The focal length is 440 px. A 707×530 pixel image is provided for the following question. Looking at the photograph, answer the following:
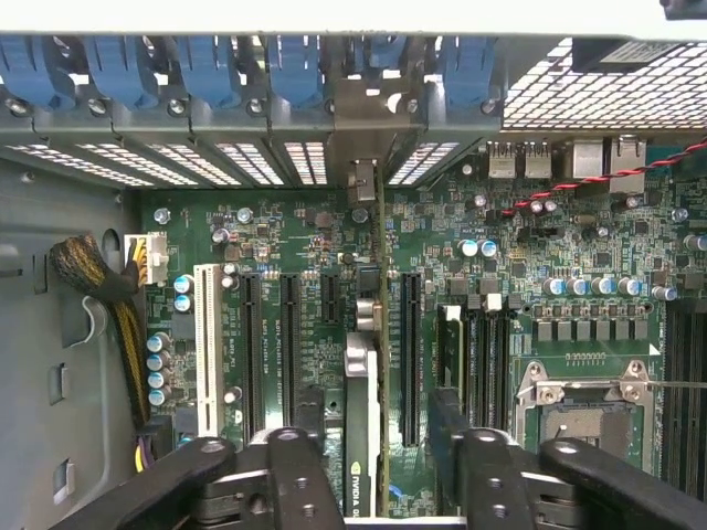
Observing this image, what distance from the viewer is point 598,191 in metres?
0.207

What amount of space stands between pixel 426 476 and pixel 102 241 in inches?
7.87

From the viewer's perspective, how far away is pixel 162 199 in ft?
0.724

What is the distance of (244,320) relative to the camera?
221mm

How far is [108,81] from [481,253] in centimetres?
18.0

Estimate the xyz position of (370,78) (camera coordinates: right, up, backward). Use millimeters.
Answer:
(5, 49, -110)

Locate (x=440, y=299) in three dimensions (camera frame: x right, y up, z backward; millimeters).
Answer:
(46, -15, -227)

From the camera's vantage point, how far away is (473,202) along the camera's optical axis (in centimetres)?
22.4

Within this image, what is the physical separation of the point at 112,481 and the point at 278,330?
4.05 inches

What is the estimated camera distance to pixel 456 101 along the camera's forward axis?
0.109 meters

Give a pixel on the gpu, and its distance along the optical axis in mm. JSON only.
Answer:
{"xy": [361, 441], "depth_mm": 156}

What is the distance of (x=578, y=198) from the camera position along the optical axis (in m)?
0.227

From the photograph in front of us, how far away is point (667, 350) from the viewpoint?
23.2 centimetres

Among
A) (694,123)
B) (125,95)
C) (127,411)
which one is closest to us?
(125,95)

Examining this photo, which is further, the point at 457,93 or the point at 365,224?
the point at 365,224

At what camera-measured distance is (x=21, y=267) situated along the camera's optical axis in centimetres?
14.6

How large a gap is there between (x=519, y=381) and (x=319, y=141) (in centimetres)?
17.2

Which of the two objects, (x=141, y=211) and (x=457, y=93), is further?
(x=141, y=211)
